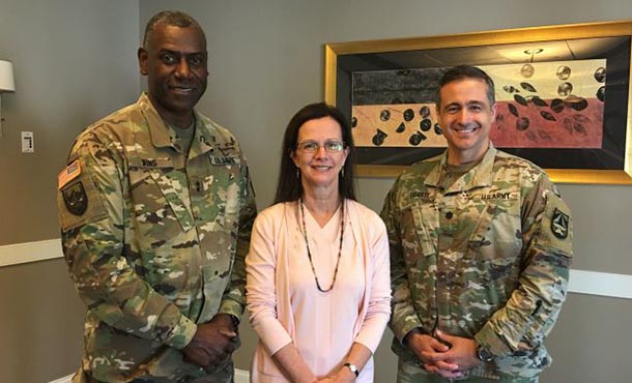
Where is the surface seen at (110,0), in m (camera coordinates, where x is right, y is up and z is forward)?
(-1.24, 1.15, 3.33)

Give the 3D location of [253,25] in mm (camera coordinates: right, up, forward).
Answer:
(-360, 955, 3182)

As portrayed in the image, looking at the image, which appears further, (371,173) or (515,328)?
(371,173)

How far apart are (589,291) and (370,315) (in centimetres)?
133

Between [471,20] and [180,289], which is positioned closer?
[180,289]

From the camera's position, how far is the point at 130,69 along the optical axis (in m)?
3.46

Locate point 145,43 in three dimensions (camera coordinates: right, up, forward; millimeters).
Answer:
(-504, 437, 1639)

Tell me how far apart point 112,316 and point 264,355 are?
44cm

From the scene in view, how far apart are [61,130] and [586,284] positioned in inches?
109

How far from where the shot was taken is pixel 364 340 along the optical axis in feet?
5.23

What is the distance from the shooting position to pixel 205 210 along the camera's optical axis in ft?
5.47

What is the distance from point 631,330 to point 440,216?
1280 mm

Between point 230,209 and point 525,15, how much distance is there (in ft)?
5.52

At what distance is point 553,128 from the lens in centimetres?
247

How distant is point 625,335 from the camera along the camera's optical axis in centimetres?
239

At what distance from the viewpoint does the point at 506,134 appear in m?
2.56

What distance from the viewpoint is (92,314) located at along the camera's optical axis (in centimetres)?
158

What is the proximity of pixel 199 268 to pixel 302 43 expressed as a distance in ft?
5.81

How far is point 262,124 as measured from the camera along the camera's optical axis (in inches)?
125

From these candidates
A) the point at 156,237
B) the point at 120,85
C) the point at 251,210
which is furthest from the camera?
the point at 120,85

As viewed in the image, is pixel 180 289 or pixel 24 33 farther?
pixel 24 33

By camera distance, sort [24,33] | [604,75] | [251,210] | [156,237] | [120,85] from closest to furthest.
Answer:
1. [156,237]
2. [251,210]
3. [604,75]
4. [24,33]
5. [120,85]

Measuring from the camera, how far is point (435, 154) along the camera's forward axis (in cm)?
275
